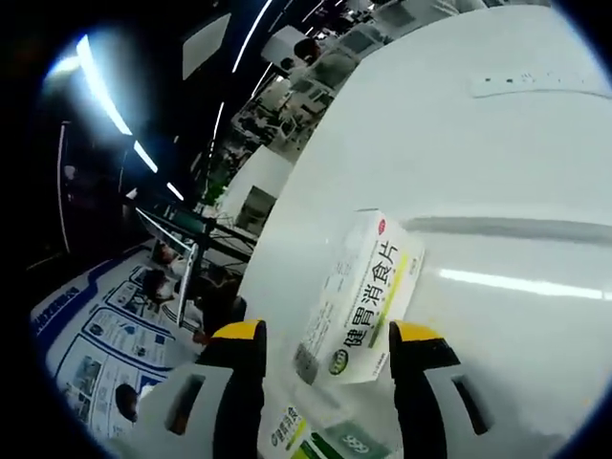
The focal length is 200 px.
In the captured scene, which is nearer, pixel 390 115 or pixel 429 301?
pixel 429 301

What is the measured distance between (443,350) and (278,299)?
0.32m

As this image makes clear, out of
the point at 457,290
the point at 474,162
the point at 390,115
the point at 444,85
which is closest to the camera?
the point at 457,290

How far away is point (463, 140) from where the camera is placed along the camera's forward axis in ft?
0.58

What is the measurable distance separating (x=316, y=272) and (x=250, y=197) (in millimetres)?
1883

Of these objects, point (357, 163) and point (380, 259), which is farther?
point (357, 163)

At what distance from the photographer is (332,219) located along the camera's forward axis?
31.7 centimetres

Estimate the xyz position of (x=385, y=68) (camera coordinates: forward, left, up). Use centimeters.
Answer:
(42.2, -17.5, 47.7)

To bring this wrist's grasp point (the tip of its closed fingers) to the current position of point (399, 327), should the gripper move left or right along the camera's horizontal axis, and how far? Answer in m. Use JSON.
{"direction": "right", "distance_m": 0.027}

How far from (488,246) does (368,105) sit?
0.41 m

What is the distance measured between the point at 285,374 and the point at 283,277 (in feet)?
0.57

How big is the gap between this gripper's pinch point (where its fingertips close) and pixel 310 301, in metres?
0.16

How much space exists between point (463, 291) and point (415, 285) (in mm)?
48

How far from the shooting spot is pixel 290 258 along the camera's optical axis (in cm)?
37.3

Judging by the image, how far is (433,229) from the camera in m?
0.18

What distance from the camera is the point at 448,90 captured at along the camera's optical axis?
21.6 centimetres

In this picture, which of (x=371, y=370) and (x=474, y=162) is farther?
(x=474, y=162)

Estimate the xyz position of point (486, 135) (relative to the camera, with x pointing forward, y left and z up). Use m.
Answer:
(0.152, -0.179, 0.109)

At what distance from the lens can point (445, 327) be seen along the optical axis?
128mm

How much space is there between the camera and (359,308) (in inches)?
4.96

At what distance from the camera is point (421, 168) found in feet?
0.71

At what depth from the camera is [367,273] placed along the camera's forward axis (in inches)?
5.08

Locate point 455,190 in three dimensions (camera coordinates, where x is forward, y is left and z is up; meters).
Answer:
(0.170, -0.130, 0.043)

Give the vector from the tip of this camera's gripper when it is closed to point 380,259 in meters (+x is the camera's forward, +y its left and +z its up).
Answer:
(0.008, -0.026, 0.037)

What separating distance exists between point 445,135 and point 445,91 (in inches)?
4.41

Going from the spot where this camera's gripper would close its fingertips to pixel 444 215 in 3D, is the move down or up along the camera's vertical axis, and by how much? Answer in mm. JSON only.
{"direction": "up", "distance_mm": 72}

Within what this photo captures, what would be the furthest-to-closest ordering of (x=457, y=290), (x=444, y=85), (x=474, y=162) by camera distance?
(x=444, y=85) > (x=474, y=162) > (x=457, y=290)
